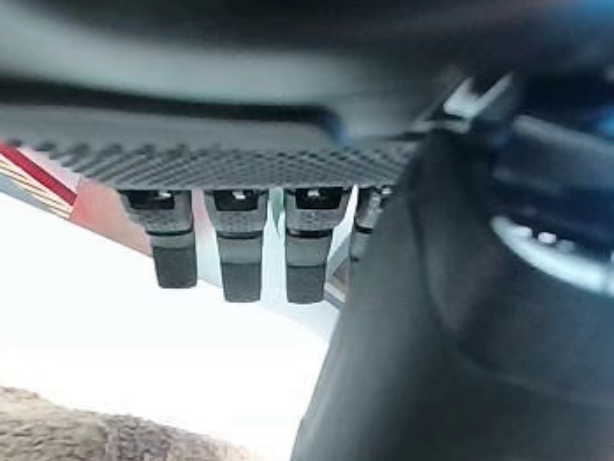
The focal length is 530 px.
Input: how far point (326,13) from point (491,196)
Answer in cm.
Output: approx. 2.3 centimetres
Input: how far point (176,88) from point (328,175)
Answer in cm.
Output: approx. 3.3 centimetres
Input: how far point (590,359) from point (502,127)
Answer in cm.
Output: approx. 2.4 centimetres
